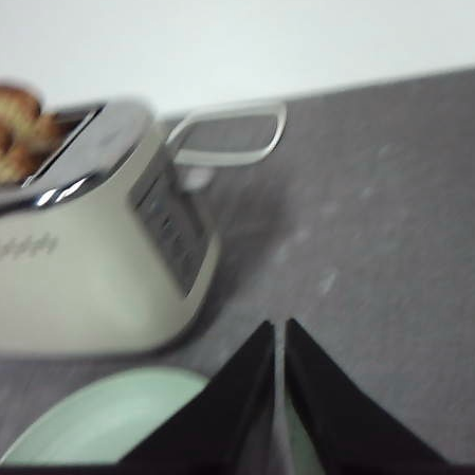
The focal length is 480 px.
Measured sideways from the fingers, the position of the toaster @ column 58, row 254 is 148 millimetres to the left.
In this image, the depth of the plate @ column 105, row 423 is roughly 362 millimetres.
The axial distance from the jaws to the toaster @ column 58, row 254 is 189 millimetres.
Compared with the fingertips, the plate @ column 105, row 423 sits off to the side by 130 millimetres to the left.
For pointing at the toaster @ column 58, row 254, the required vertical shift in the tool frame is down.
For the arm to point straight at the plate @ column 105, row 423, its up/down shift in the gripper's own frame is 203 millimetres down.
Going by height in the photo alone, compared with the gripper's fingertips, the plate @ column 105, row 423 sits lower.
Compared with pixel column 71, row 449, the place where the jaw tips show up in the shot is higher.
